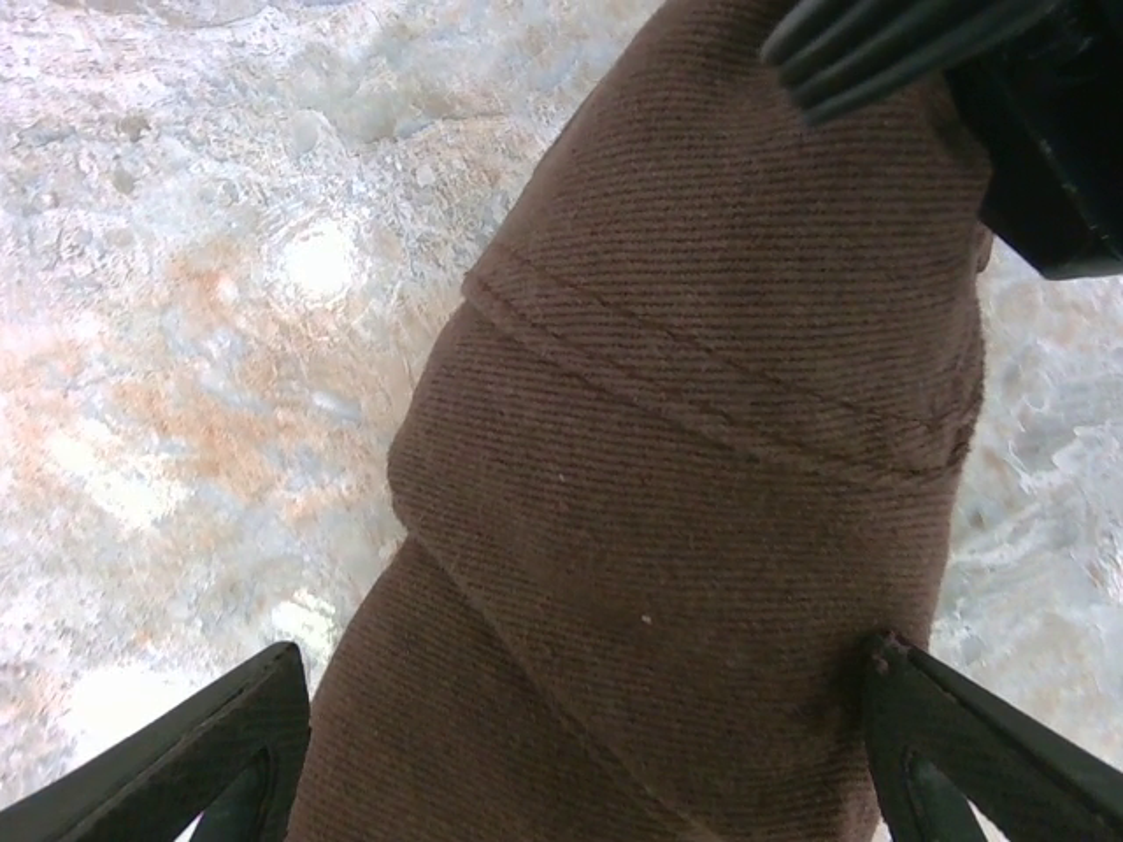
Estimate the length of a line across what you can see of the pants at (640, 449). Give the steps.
Actual size ~ 8.4 cm
Edges: (418, 387), (949, 535)
Size in pixels = sqrt((949 - 418)**2 + (535 - 387)**2) = 551 px
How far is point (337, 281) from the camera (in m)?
0.167
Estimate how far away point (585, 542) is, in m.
0.096
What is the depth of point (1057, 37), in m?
0.065
